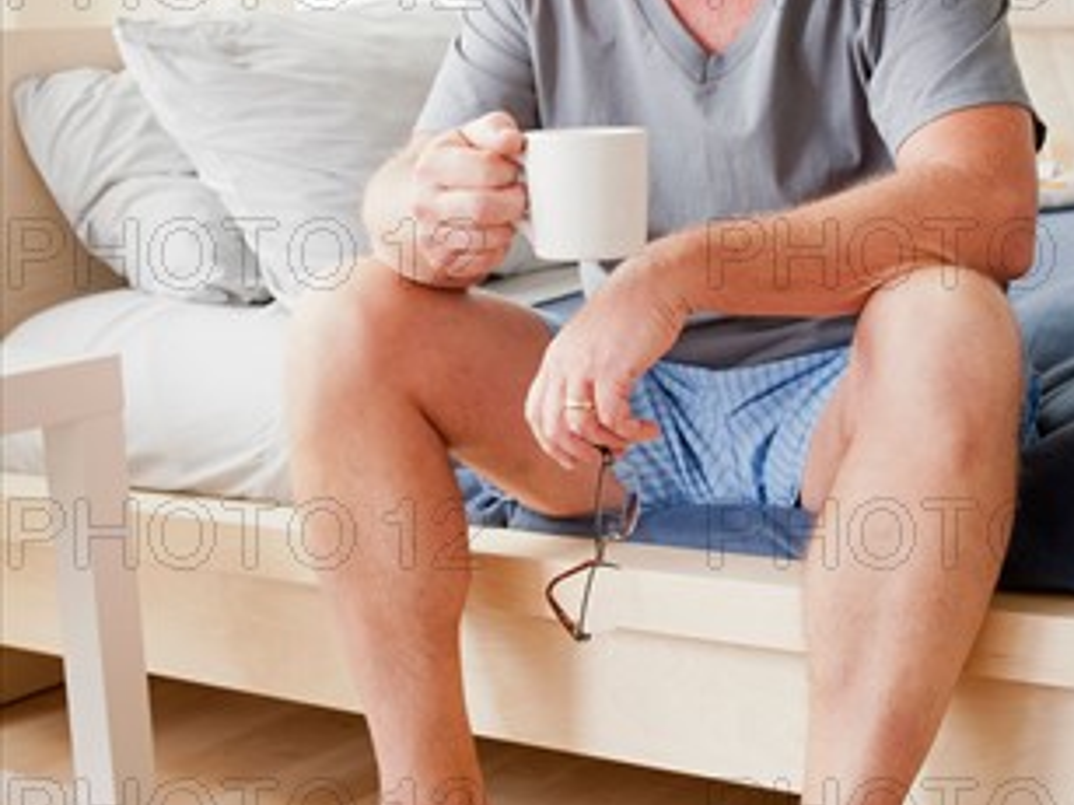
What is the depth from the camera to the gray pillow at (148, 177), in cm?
222.3
